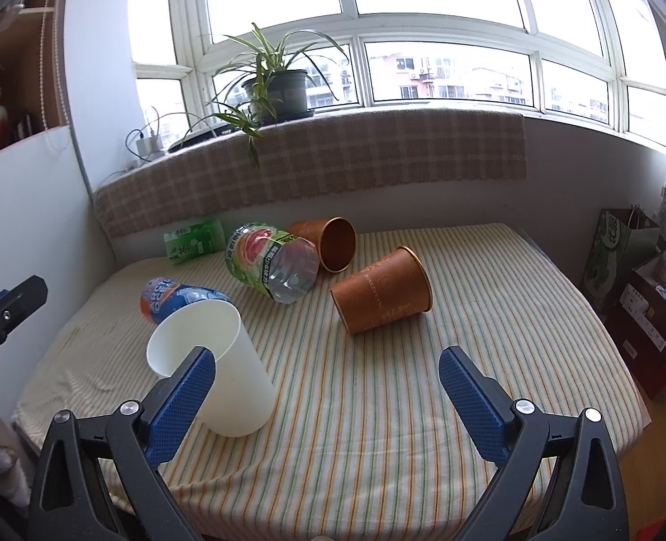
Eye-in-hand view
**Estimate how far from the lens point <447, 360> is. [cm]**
Approx. 10.1 cm.

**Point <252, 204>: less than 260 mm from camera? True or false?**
False.

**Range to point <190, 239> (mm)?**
Approx. 448 mm.

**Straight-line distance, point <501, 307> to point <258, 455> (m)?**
Approx. 0.278 m.

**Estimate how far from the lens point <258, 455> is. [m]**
Approx. 0.175 m.

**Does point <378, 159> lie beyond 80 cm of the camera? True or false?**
False.

